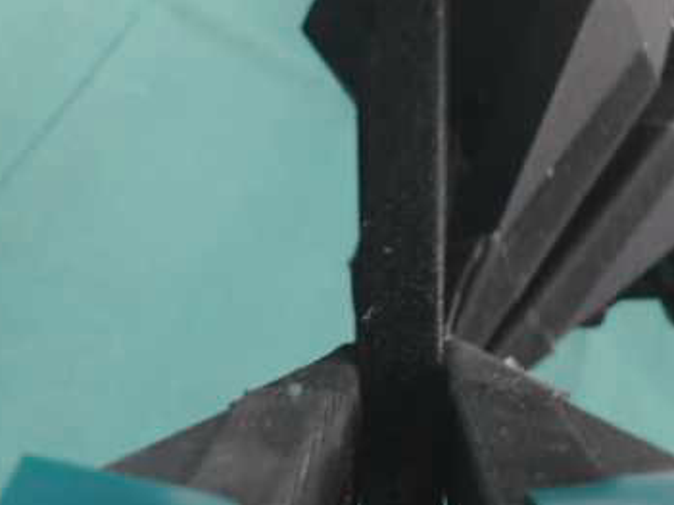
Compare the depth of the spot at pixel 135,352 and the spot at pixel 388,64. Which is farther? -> the spot at pixel 135,352
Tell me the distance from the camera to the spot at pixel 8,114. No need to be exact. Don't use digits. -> forty-eight centimetres
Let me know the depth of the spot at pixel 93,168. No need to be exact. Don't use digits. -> forty-eight centimetres
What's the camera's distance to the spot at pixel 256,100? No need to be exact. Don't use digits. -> fifty-five centimetres
